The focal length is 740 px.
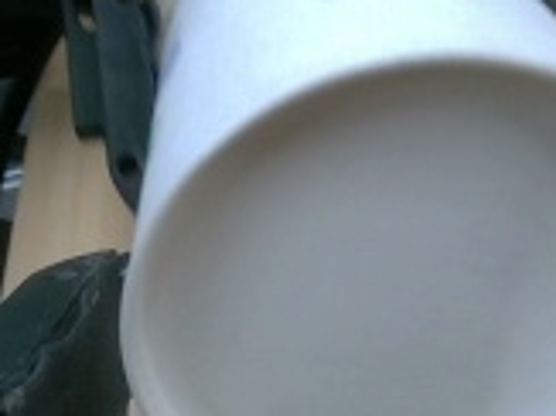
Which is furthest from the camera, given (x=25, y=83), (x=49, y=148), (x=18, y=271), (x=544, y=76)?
(x=25, y=83)

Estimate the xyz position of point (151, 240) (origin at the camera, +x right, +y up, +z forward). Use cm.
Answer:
(-1.3, -0.3, 7.7)

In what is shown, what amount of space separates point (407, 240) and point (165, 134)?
1.23 inches

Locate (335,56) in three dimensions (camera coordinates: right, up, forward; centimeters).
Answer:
(0.5, 1.3, 6.5)

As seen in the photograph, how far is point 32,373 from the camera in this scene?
0.070m

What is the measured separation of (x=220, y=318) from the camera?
3.09 inches

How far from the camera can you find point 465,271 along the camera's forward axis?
0.219ft

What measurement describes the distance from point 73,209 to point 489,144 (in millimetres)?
270

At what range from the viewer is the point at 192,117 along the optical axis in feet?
0.271

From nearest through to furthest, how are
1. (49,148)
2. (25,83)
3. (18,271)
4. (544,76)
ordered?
(544,76)
(18,271)
(49,148)
(25,83)

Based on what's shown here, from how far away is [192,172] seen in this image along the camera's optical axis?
7.4 cm

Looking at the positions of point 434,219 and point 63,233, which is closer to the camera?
point 434,219

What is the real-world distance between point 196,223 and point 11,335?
2.2cm

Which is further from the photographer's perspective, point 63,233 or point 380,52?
point 63,233

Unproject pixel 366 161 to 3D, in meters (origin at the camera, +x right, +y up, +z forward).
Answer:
(0.009, 0.005, 0.074)

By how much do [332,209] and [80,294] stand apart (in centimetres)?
3.0

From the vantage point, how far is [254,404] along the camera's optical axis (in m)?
0.085

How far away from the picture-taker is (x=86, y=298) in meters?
0.083

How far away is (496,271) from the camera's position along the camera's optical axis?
6.6 centimetres

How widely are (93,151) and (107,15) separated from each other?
22.3 cm

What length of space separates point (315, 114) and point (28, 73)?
13.60 inches

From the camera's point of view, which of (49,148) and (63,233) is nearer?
(63,233)

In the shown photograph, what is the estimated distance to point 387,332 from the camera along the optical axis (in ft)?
0.268
